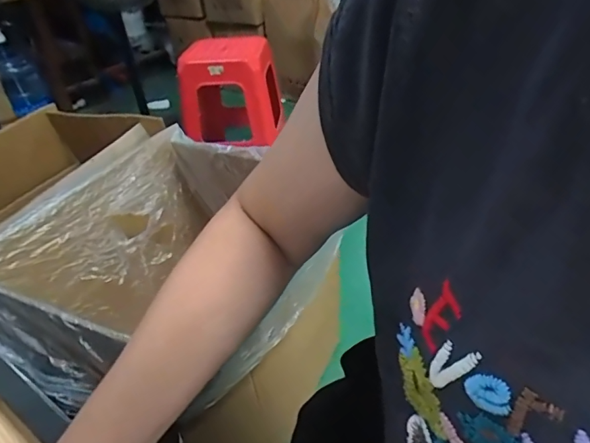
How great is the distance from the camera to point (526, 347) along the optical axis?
19.5cm

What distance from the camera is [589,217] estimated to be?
17.3 cm

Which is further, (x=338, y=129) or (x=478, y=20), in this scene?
(x=338, y=129)

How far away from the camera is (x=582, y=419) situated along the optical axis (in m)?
0.184

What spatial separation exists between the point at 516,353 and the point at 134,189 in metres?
0.762

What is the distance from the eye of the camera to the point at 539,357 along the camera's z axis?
0.627 feet

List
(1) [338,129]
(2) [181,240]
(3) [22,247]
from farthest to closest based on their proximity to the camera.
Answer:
(2) [181,240]
(3) [22,247]
(1) [338,129]

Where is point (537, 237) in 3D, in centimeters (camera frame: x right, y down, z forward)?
(10.1, 0.6, 18.6)

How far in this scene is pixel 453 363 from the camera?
0.225m

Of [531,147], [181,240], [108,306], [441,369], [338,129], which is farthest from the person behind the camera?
[181,240]

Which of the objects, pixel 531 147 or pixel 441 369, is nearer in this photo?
pixel 531 147

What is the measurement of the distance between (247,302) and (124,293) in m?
0.542

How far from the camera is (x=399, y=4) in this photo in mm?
215

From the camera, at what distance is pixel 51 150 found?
3.699 feet

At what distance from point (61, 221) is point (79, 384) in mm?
295

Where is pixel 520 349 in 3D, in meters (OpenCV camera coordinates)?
(0.099, 0.056, 0.196)

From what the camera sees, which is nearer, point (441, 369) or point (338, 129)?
point (441, 369)

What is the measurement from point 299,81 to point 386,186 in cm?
210.3

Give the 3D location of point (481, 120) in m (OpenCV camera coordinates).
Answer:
(0.085, -0.046, 0.205)

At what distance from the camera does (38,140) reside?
3.519 feet

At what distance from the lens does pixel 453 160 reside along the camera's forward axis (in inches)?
8.65

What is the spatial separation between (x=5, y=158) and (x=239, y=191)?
0.923 m

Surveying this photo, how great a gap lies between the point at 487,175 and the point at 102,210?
0.724 metres
